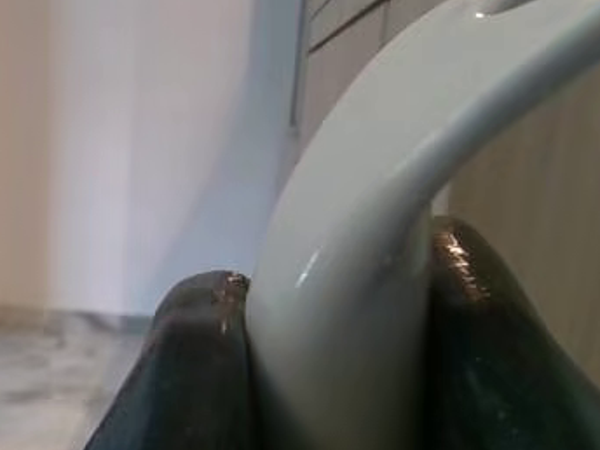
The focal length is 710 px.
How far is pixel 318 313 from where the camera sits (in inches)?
2.67

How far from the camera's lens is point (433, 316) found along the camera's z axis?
2.90 inches

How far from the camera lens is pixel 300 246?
70 mm

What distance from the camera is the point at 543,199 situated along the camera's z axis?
2.091 feet

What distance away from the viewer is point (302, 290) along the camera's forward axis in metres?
0.07

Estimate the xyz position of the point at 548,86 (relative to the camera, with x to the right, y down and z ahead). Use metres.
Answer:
(0.021, -0.012, 0.063)

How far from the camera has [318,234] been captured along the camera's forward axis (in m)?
0.07

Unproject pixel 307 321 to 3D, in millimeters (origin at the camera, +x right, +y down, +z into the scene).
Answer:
(1, 9, 68)

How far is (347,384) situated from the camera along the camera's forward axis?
0.07 m

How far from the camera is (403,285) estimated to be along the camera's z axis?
0.07 metres

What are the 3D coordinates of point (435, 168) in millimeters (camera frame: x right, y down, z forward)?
(12, -5, 63)

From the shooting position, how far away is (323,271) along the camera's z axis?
0.220ft
